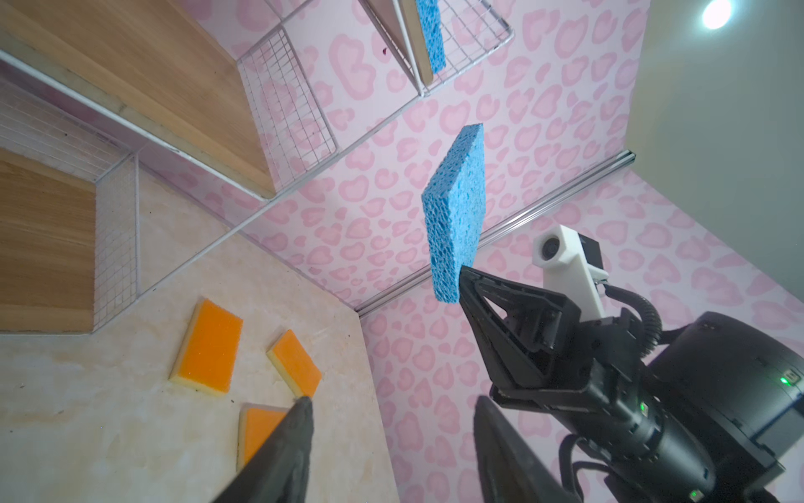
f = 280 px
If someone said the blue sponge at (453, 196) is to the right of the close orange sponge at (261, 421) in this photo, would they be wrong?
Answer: no
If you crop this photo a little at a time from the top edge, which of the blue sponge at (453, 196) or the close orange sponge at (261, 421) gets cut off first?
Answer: the blue sponge
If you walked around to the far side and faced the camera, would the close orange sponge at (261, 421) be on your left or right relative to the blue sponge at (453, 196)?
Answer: right
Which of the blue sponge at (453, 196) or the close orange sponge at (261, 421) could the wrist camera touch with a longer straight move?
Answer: the close orange sponge
